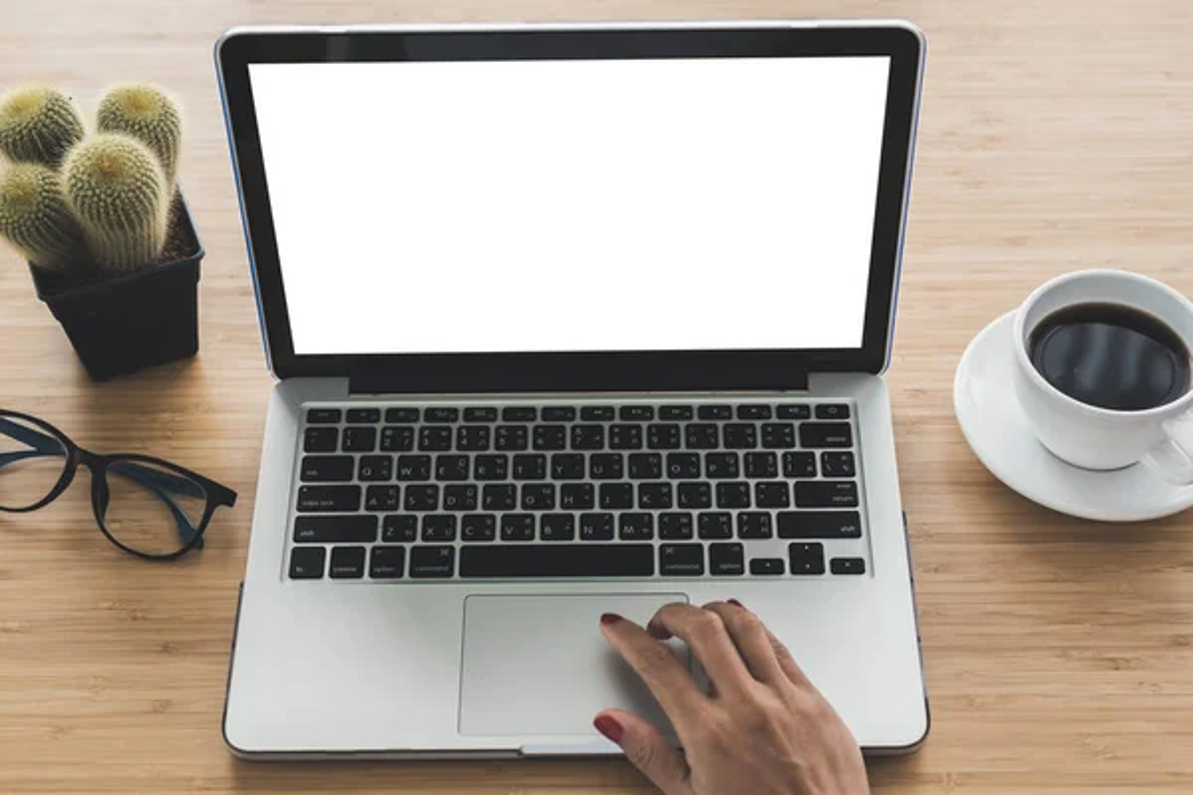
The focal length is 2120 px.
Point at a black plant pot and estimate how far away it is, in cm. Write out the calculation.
Position in the image: (132, 309)
Edges: (68, 336), (197, 277)
Apparent size = √((197 − 68)² + (336 − 277)²) = 142 px
True size ≈ 7.0 cm
Distance = focal length × true size / apparent size = 2120 × 7.0 / 142 = 104.5 cm
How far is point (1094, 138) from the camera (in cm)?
116.0
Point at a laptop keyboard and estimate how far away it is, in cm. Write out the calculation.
Position in the image: (577, 493)
Edges: (299, 493), (859, 489)
Apparent size = √((859 − 299)² + (493 − 489)²) = 560 px
True size ≈ 26.4 cm
Distance = focal length × true size / apparent size = 2120 × 26.4 / 560 = 99.9 cm
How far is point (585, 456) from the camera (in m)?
1.010
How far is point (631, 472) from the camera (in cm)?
100.6
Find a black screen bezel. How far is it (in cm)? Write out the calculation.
Position in the image: (575, 48)
Edges: (241, 185), (897, 221)
Apparent size = √((897 − 241)² + (221 − 185)²) = 657 px
True size ≈ 30.2 cm
Distance = focal length × true size / apparent size = 2120 × 30.2 / 657 = 97.4 cm
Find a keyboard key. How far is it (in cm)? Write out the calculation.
Position in the image: (557, 561)
Edges: (460, 561), (653, 559)
Apparent size = √((653 − 460)² + (561 − 559)²) = 193 px
True size ≈ 8.9 cm
Distance = focal length × true size / apparent size = 2120 × 8.9 / 193 = 97.8 cm
